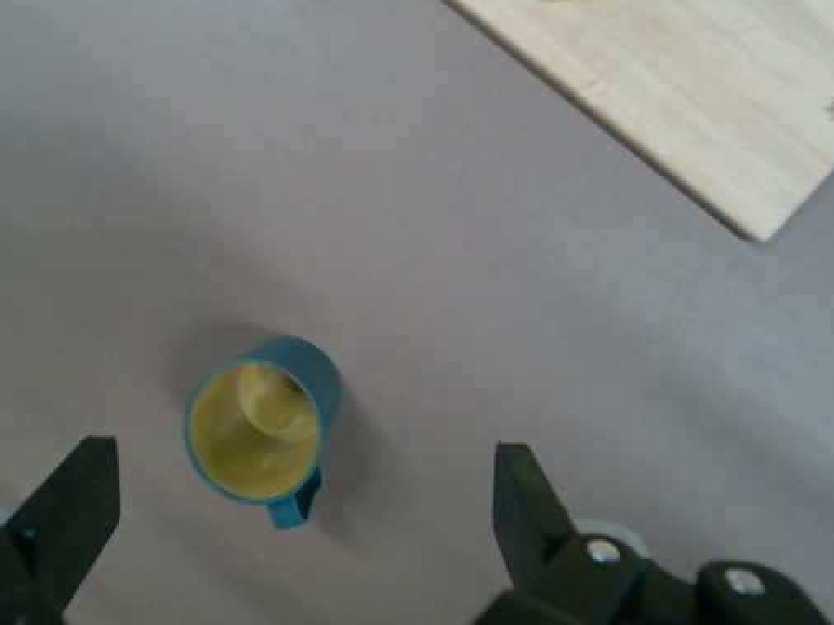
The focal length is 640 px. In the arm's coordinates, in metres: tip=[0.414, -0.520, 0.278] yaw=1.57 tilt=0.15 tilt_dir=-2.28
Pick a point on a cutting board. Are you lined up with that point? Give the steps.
Cutting board: pixel (729, 71)
Spot straight below the gripper: (380, 328)
Offset right in the picture ≈ 0.227 m
Offset up in the picture ≈ 0.165 m
Picture right, in the arm's axes = (cos(yaw), sin(yaw)) = (cos(1.57), sin(1.57)) = (0.001, 1.000)
Picture up, in the arm's axes = (-sin(yaw), cos(yaw)) = (-1.000, 0.001)
Move = offset right × picture right + offset up × picture up = 0.227 × (0.001, 1.000) + 0.165 × (-1.000, 0.001) = (-0.165, 0.227) m
New position = tip + move = (0.414, -0.520) + (-0.165, 0.227) = (0.249, -0.293) m
Distance to move = √((-0.165)² + 0.227²) = 0.281 m
Lined up (within 0.02 m)? 0.281 ≥ 0.02, so no
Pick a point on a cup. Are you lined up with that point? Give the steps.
Cup: pixel (261, 414)
Spot straight below the gripper: (380, 328)
Offset right in the picture ≈ -0.085 m
Offset up in the picture ≈ -0.060 m
Picture right, in the arm's axes = (cos(yaw), sin(yaw)) = (cos(1.57), sin(1.57)) = (0.001, 1.000)
Picture up, in the arm's axes = (-sin(yaw), cos(yaw)) = (-1.000, 0.001)
Move = offset right × picture right + offset up × picture up = -0.085 × (0.001, 1.000) + (-0.060) × (-1.000, 0.001) = (0.060, -0.085) m
New position = tip + move = (0.414, -0.520) + (0.060, -0.085) = (0.474, -0.605) m
Distance to move = √(0.060² + (-0.085)²) = 0.104 m
Lined up (within 0.02 m)? 0.104 ≥ 0.02, so no
